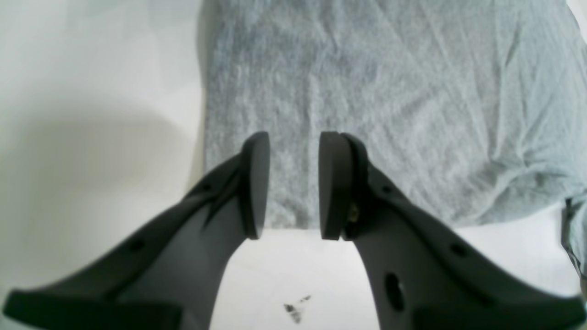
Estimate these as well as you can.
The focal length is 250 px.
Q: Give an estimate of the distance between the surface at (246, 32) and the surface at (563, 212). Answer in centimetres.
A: The distance separating the surface at (246, 32) and the surface at (563, 212) is roughly 41.3 cm.
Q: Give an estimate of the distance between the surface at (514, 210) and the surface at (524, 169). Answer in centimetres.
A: The distance separating the surface at (514, 210) and the surface at (524, 169) is roughly 5.1 cm.
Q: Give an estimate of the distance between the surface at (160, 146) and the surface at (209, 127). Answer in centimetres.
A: The distance separating the surface at (160, 146) and the surface at (209, 127) is roughly 3.0 cm.
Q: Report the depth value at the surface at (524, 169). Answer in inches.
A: In this image, the depth of the surface at (524, 169) is roughly 10.8 in.
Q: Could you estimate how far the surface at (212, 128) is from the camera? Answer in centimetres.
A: From where the picture was taken, the surface at (212, 128) is about 15.5 cm away.
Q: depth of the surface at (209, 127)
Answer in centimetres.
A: Seen from the camera, the surface at (209, 127) lies at a depth of 15.5 cm.
